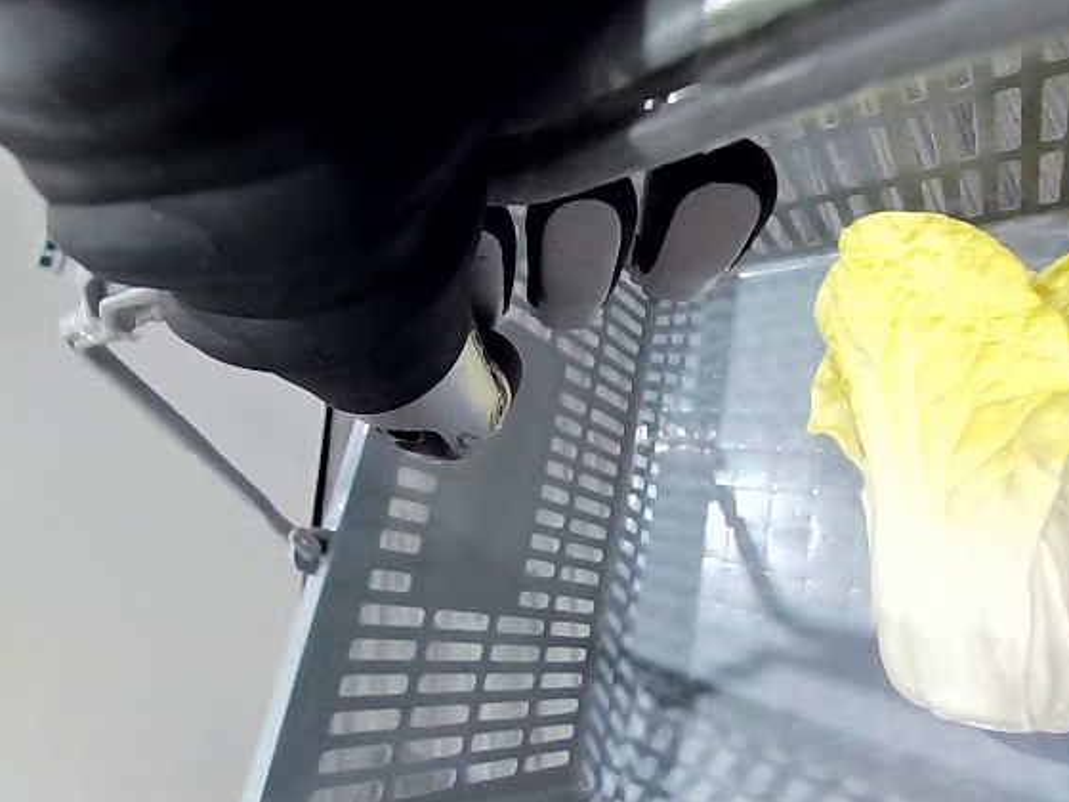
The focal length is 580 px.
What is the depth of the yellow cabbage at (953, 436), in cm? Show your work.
Physical size ≈ 17.9 cm
Opposite edges: (953, 220), (953, 718)
Apparent size = 718 - 220 = 498 px
Distance = focal length · physical size / apparent size = 580 · 17.9 / 498 = 20.8 cm
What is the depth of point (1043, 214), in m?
0.246
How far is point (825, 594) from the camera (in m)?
0.265
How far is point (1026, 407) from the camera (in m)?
0.175
